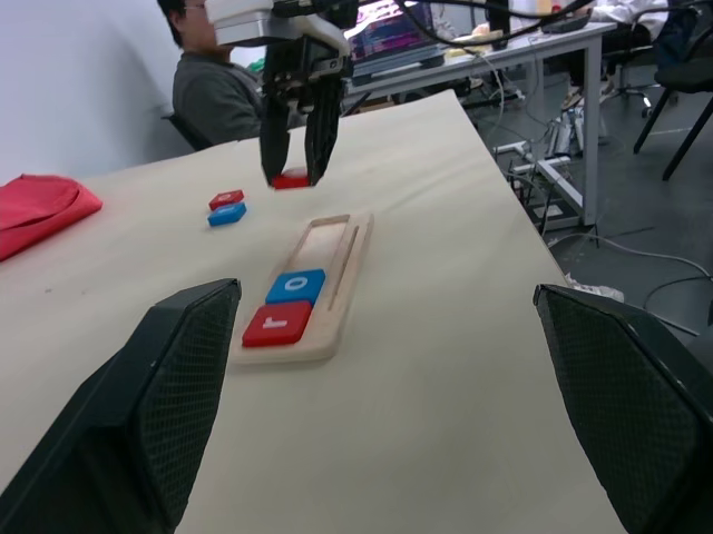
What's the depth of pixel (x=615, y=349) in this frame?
0.072 meters.

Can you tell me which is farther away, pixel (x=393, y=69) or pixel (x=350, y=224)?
Pixel (x=393, y=69).

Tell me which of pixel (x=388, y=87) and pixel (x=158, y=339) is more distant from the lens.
Pixel (x=388, y=87).

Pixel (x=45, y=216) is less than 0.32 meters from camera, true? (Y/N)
N.

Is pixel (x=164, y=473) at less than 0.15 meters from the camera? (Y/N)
Y.

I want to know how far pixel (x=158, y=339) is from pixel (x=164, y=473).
0.019 meters.

